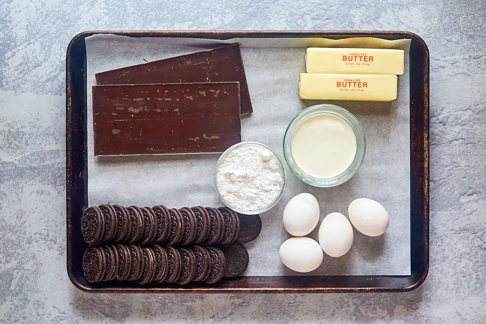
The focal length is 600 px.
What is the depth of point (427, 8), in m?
0.779
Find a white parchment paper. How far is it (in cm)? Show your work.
Location: (267, 129)
Edges: (88, 98), (408, 190)
Size in the image = √((408 - 88)² + (190 - 98)²) = 333 px
Real size ≈ 42.6 cm
Depth = focal length · real size / size in the image = 600 · 42.6 / 333 = 76.8 cm
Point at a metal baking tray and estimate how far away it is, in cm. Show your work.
Location: (255, 283)
Edges: (66, 164), (428, 190)
Size in the image = √((428 - 66)² + (190 - 164)²) = 363 px
Real size ≈ 45.5 cm
Depth = focal length · real size / size in the image = 600 · 45.5 / 363 = 75.2 cm
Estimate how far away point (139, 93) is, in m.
0.751
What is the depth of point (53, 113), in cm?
78.1
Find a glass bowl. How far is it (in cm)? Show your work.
Location: (337, 114)
Edges: (322, 186), (329, 104)
Size in the image = √((329 - 322)² + (186 - 104)²) = 82 px
Real size ≈ 10.1 cm
Depth = focal length · real size / size in the image = 600 · 10.1 / 82 = 73.9 cm
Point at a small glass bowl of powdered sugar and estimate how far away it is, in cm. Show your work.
Location: (250, 177)
Edges: (235, 145), (264, 211)
Size in the image = √((264 - 235)² + (211 - 145)²) = 72 px
Real size ≈ 8.8 cm
Depth = focal length · real size / size in the image = 600 · 8.8 / 72 = 73.3 cm
